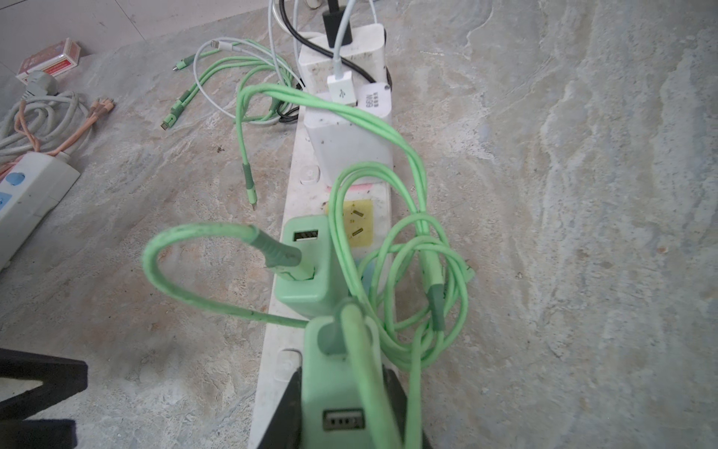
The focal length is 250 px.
> How far away does point (220, 52) sit from the point where this was shot?
Approximately 36.0 cm.
> Of point (491, 91) and point (393, 403), which lies nearer to the camera?
Point (393, 403).
> Camera distance of point (90, 177)?
Approximately 30.2 cm.
> Farther one, point (520, 209) or point (226, 17)?
Point (226, 17).
